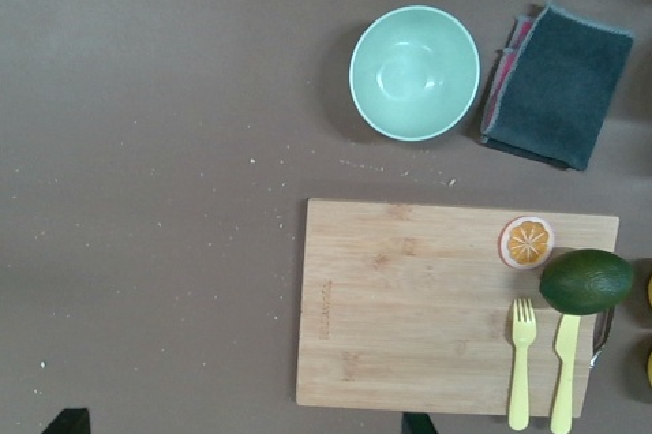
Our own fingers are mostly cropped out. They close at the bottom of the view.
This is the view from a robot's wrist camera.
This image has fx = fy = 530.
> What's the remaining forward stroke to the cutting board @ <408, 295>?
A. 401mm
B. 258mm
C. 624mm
A.
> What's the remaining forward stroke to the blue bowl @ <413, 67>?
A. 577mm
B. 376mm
B.
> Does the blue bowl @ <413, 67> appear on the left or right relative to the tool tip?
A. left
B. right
B.
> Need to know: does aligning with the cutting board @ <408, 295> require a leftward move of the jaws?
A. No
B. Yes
A.
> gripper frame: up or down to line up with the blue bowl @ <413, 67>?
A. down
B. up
B.
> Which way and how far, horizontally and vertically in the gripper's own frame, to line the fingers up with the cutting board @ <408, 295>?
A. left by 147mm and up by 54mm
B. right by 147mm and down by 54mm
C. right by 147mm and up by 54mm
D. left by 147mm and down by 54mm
B.
